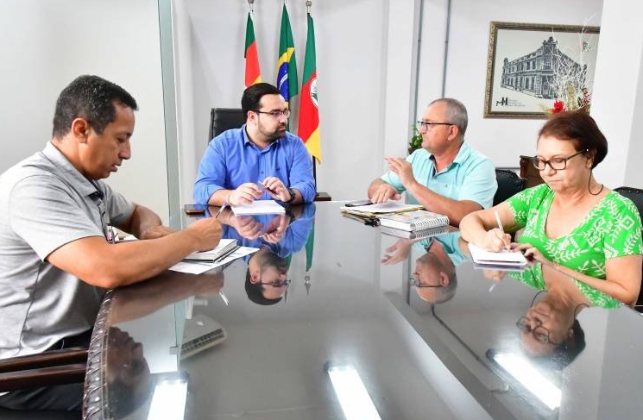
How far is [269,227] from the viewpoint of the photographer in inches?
69.0

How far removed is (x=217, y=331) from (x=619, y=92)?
2.40m

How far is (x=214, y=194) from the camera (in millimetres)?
2290

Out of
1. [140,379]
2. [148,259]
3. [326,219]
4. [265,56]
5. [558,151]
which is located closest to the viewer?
[140,379]

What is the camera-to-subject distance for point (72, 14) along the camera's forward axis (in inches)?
144

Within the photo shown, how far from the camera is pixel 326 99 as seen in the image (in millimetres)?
4784

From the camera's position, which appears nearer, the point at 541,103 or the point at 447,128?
the point at 447,128

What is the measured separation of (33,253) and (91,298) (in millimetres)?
190

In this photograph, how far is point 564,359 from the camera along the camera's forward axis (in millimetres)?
757

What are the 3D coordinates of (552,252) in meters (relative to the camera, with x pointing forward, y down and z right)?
(1.49, 0.13, 0.73)

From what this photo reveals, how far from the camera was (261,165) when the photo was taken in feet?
8.51

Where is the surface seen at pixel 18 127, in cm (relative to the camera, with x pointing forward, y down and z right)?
(372, -66, -242)

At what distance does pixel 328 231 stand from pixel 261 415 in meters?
1.16

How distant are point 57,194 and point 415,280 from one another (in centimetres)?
89

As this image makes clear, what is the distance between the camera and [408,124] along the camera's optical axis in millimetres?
4841

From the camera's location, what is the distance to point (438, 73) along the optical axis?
4.90 m

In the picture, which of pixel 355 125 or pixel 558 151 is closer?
pixel 558 151

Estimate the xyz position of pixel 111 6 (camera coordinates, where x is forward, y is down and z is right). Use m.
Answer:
(3.68, -1.60, -1.65)

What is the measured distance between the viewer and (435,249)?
4.83ft

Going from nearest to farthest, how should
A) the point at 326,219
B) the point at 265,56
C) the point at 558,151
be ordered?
the point at 558,151 → the point at 326,219 → the point at 265,56

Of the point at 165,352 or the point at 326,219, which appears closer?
the point at 165,352

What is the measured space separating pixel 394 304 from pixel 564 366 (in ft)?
1.15

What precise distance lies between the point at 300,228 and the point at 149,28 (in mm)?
2837
